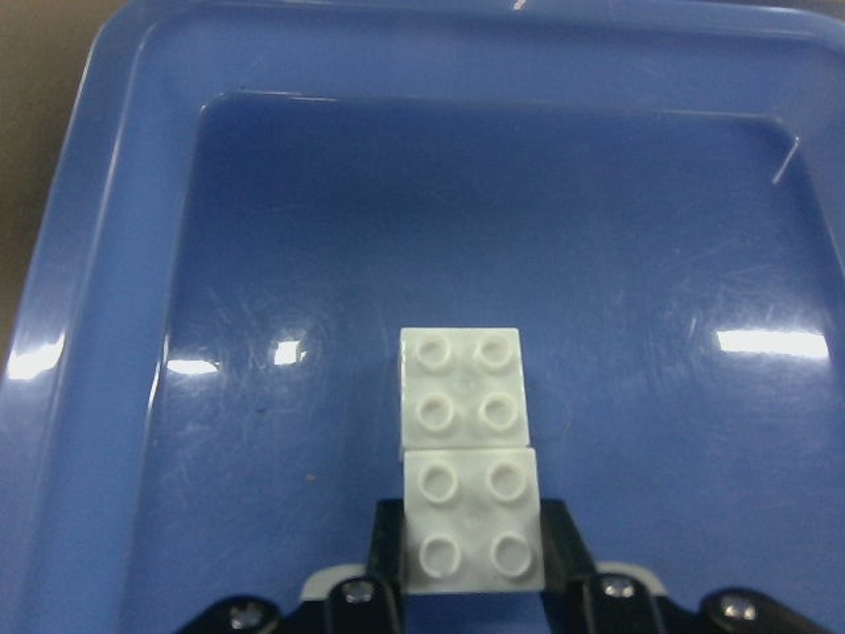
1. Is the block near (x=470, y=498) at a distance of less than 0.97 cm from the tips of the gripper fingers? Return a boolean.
False
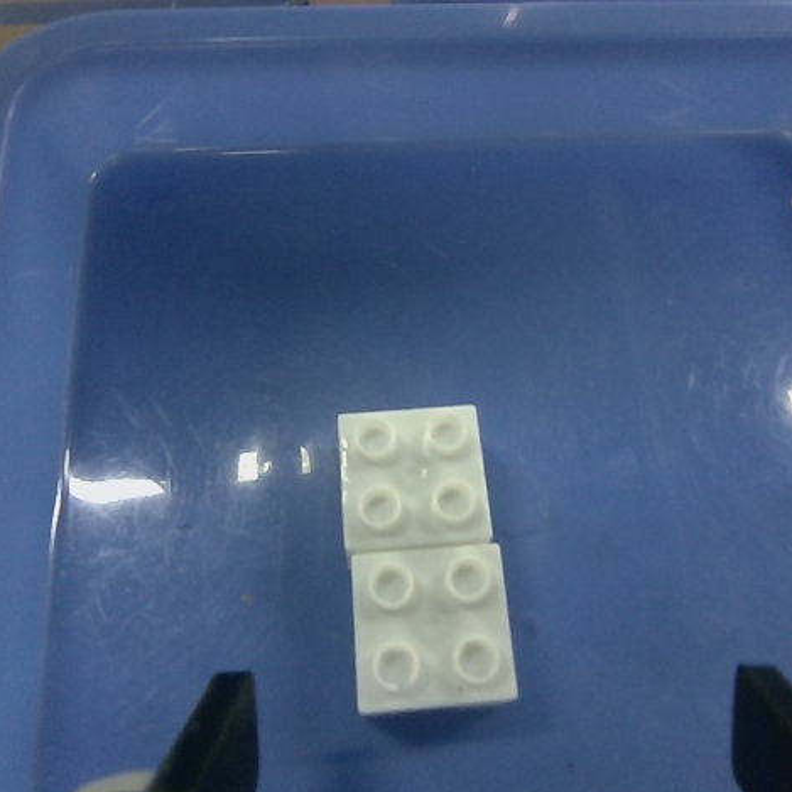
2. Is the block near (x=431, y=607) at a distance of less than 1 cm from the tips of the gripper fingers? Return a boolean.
False
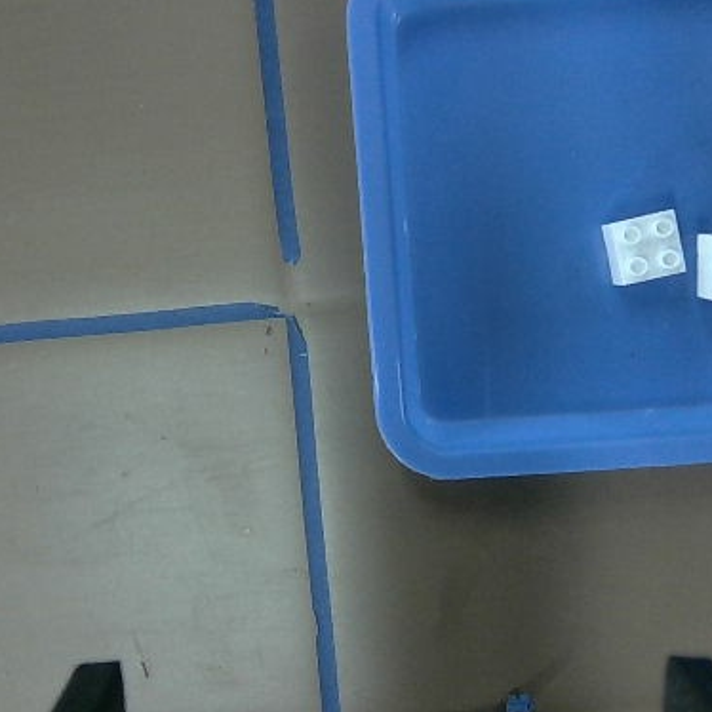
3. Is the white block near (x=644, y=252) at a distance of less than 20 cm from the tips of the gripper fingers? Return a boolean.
False
